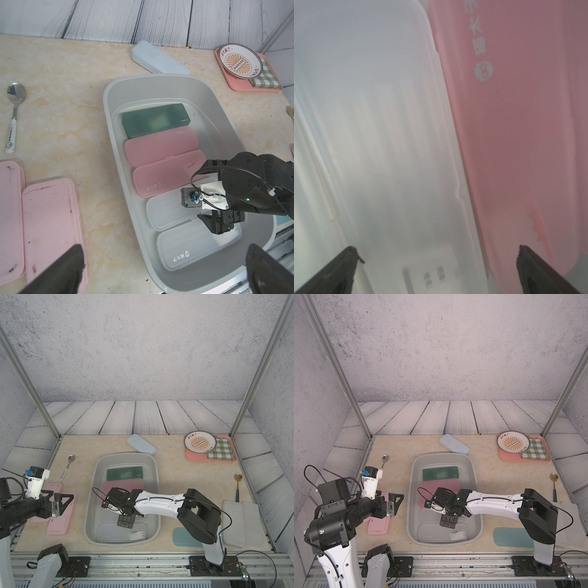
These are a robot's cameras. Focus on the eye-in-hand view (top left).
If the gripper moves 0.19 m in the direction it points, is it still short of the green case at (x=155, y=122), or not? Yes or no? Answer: Yes.
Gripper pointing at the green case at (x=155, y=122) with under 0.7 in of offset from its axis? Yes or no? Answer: No.
